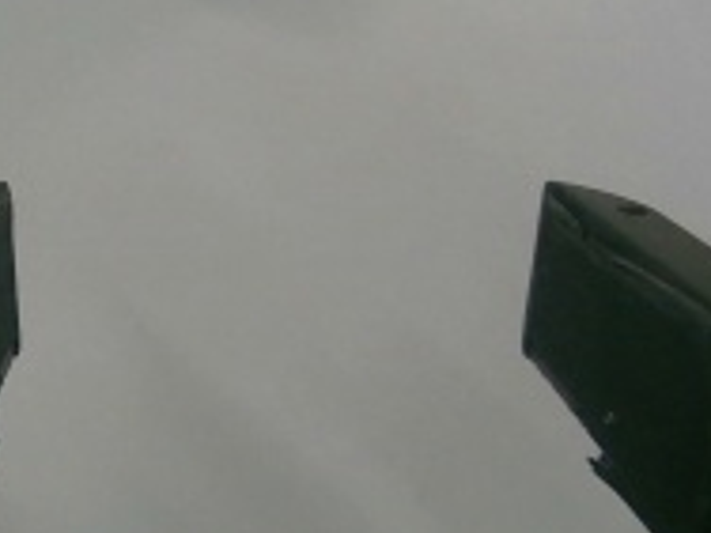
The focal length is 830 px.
What's the depth to the spot at pixel x=209, y=334?
1. 41.6 cm
2. 19.6 cm
=> 2. 19.6 cm
What's the depth to the spot at pixel x=527, y=187?
1. 22.5 cm
2. 15.7 cm
=> 1. 22.5 cm
What's the depth to the spot at pixel x=667, y=5?
1. 25.7 cm
2. 53.8 cm
=> 1. 25.7 cm
What's the depth to the spot at pixel x=300, y=440?
1. 19.0 cm
2. 41.6 cm
=> 1. 19.0 cm
What's the depth to the spot at pixel x=659, y=145?
1. 23.6 cm
2. 48.8 cm
=> 1. 23.6 cm
What's the depth to the spot at pixel x=240, y=497?
1. 18.3 cm
2. 26.1 cm
=> 1. 18.3 cm
Give me the depth of the spot at pixel x=104, y=368.
1. 18.8 cm
2. 39.1 cm
3. 81.0 cm
=> 1. 18.8 cm
